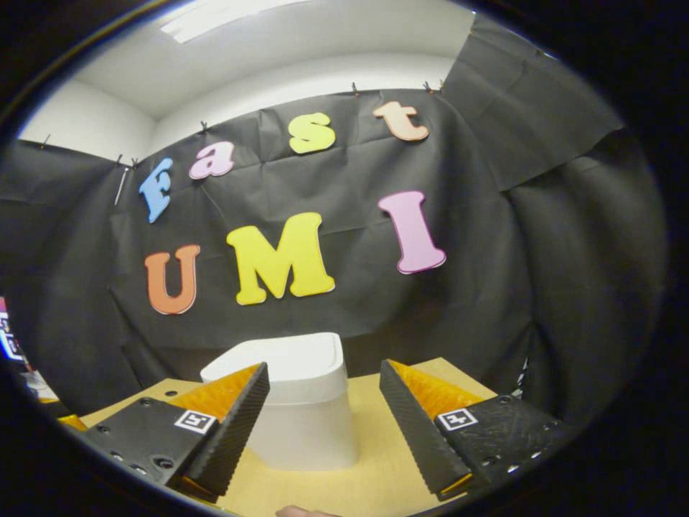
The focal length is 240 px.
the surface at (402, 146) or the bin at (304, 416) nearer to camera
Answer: Looks like the bin at (304, 416).
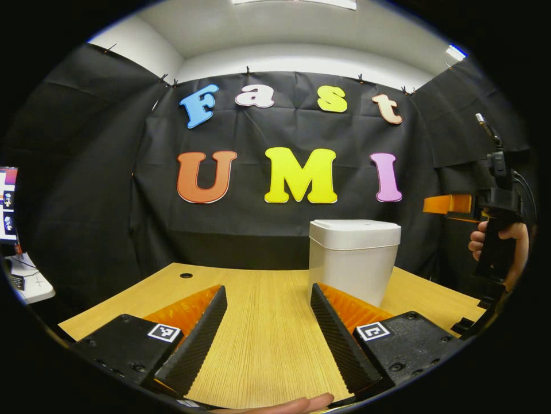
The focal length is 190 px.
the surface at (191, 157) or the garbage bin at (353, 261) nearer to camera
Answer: Looks like the garbage bin at (353, 261).
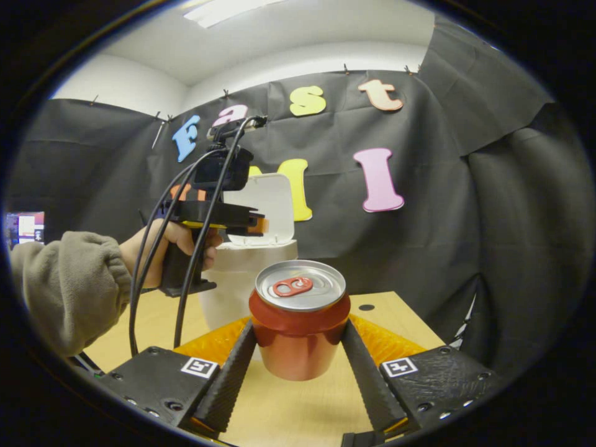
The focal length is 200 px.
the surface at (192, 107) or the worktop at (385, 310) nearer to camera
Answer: Looks like the worktop at (385, 310).
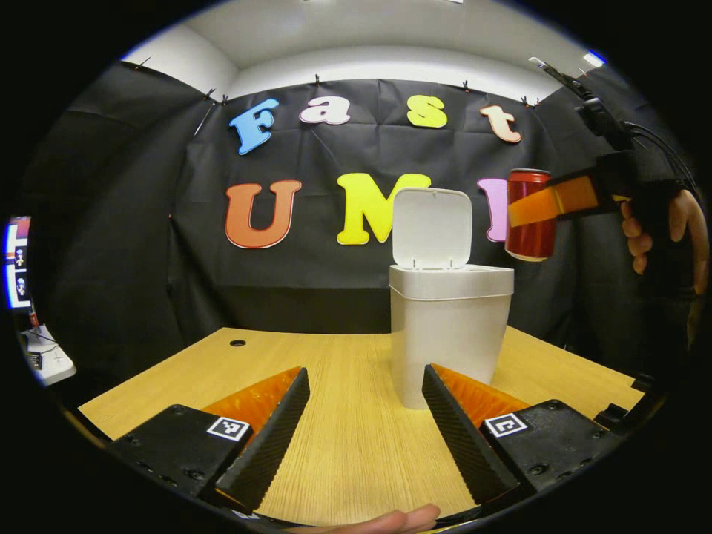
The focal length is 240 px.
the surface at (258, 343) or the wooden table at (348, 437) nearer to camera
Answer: Looks like the wooden table at (348, 437).
